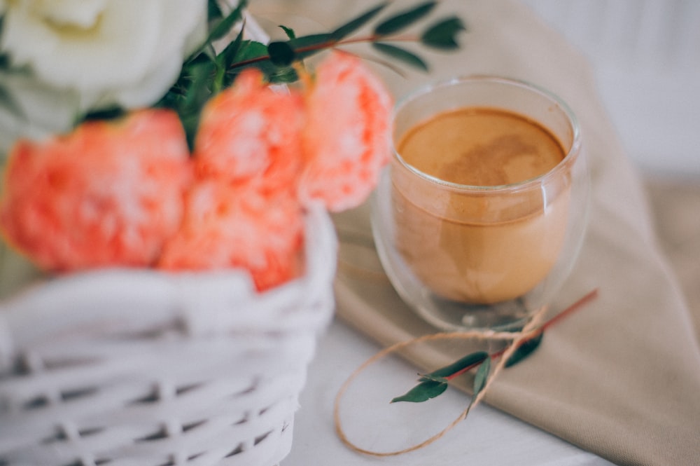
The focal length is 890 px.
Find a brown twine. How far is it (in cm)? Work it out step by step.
Location: (430, 338)
Edge pixels: (335, 432), (545, 312)
Span in the image = sqrt((545 - 335)^2 + (432 - 312)^2) = 242 px
Real span ≈ 10.4 cm
Distance from the camera = focal length * real span / span in the image = 890 * 10.4 / 242 = 38.2 cm
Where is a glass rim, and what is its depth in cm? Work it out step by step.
Location: (503, 81)
Edge pixels: (393, 119), (580, 139)
Span in the image = sqrt((580 - 393)^2 + (139 - 119)^2) = 188 px
Real span ≈ 8.1 cm
Distance from the camera = focal length * real span / span in the image = 890 * 8.1 / 188 = 38.3 cm
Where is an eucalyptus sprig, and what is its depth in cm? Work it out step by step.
Location: (482, 361)
Edge pixels: (393, 402), (596, 296)
Span in the image = sqrt((596 - 393)^2 + (402 - 296)^2) = 229 px
Real span ≈ 9.5 cm
Distance from the camera = focal length * real span / span in the image = 890 * 9.5 / 229 = 36.9 cm
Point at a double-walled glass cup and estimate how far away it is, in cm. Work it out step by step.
Location: (481, 221)
Edge pixels: (453, 329), (514, 80)
Span in the image = sqrt((514 - 453)^2 + (329 - 80)^2) = 256 px
Real span ≈ 10.9 cm
Distance from the camera = focal length * real span / span in the image = 890 * 10.9 / 256 = 37.9 cm
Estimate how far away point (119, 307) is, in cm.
24.4
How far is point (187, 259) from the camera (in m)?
0.261
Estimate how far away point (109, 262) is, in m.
0.254
